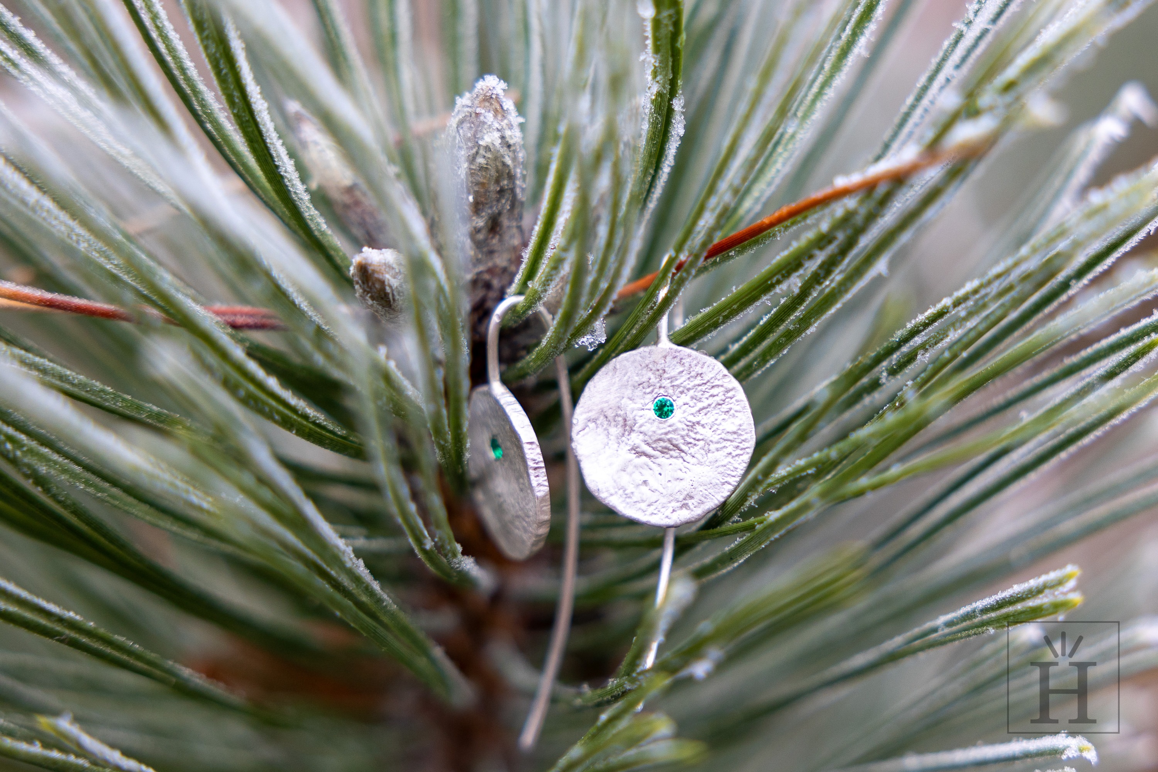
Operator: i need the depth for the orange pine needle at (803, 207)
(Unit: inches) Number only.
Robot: 2.5
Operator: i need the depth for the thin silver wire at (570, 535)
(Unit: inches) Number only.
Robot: 3.0
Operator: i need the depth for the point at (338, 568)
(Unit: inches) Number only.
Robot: 2.5
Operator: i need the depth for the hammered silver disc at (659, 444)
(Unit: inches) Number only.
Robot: 2.8
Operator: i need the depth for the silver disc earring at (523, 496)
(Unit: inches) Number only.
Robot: 2.8
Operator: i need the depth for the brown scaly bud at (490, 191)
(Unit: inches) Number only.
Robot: 2.8
